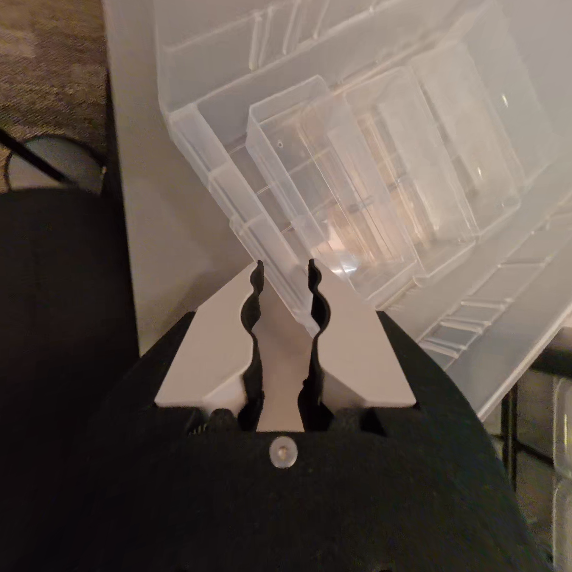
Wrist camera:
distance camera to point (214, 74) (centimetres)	11.8
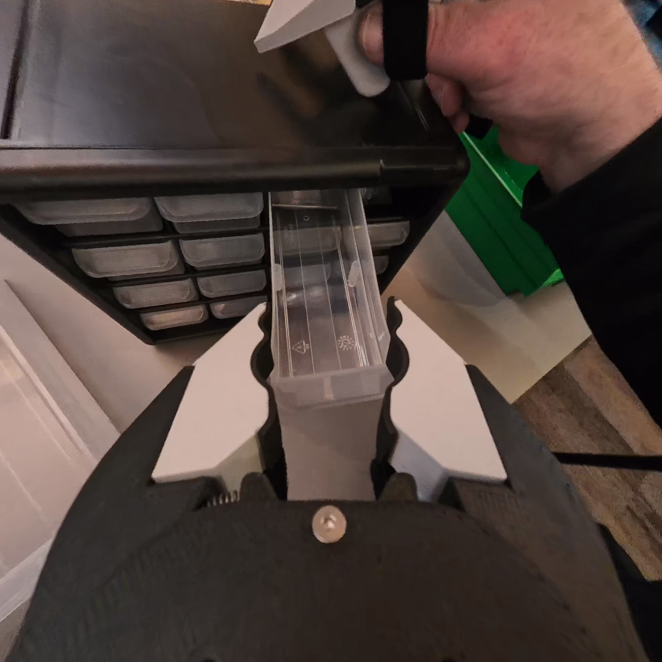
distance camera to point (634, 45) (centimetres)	12.7
